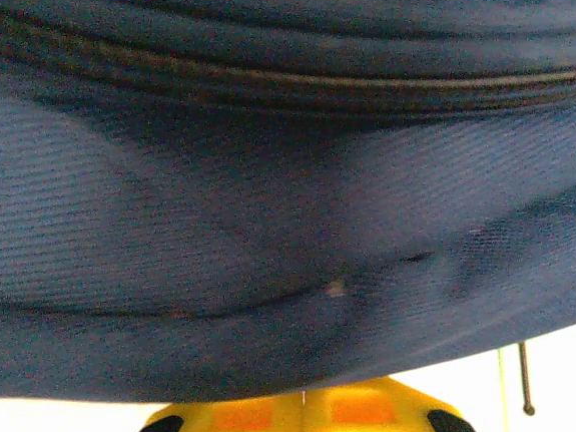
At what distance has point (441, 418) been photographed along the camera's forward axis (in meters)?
0.060

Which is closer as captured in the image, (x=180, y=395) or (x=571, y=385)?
(x=180, y=395)

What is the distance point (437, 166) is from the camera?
2.59 inches

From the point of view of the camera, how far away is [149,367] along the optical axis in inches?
2.57

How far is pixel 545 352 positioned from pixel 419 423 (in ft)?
0.434

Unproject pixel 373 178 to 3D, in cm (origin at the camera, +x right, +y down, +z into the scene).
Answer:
(1.4, -0.6, 6.5)

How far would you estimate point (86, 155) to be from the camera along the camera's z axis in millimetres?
63

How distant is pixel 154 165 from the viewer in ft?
0.210

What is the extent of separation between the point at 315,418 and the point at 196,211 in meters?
0.038

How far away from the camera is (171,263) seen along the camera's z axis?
65mm

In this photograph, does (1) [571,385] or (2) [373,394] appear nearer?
(2) [373,394]

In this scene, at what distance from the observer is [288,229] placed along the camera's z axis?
0.065 m

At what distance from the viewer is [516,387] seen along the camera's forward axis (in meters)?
0.154

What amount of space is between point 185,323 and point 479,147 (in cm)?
5.8

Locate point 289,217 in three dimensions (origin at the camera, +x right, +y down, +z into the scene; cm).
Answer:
(0.0, 0.0, 6.5)

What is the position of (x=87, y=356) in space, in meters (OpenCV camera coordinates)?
(-0.033, 0.023, 0.065)

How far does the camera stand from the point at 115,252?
63 mm

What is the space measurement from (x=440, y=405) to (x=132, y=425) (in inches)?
6.12

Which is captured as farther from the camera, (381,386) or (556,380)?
(556,380)
